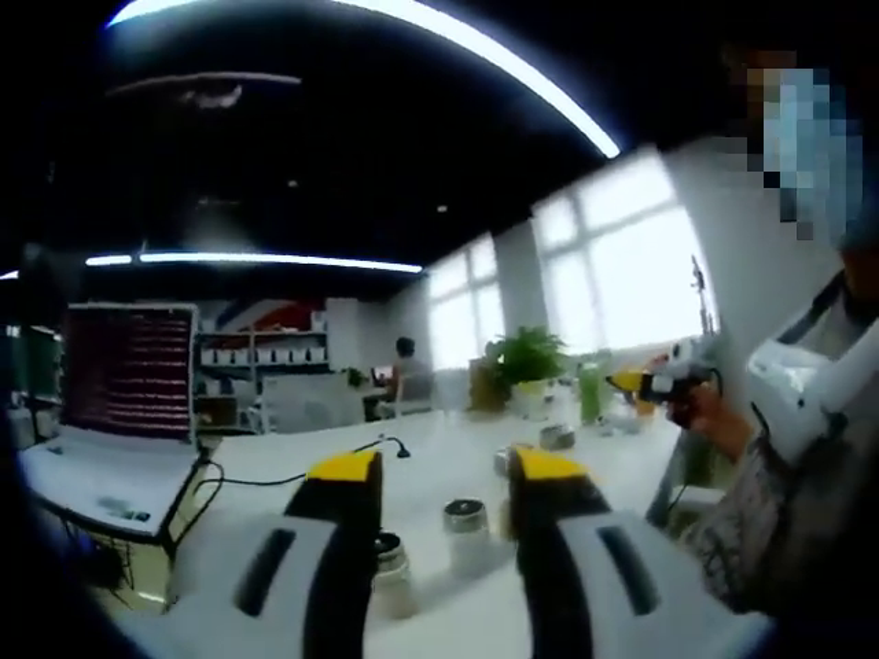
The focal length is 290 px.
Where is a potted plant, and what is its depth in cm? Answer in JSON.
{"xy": [529, 357], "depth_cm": 114.4}
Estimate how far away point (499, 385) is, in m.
1.255
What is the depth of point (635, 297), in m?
2.152
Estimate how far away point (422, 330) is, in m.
5.165
